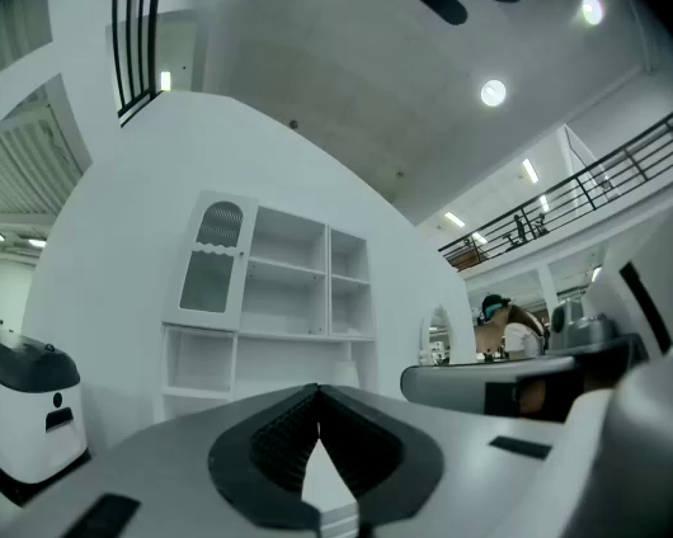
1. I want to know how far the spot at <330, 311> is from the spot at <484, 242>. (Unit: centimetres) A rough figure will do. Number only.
484
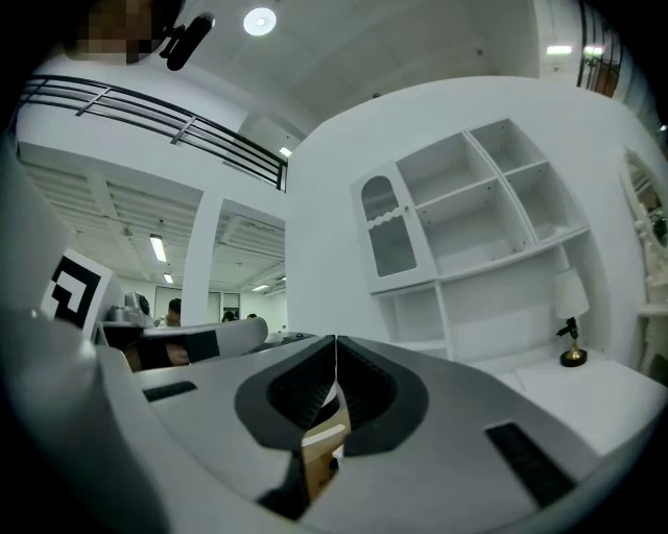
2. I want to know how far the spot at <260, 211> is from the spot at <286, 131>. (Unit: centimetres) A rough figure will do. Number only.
283
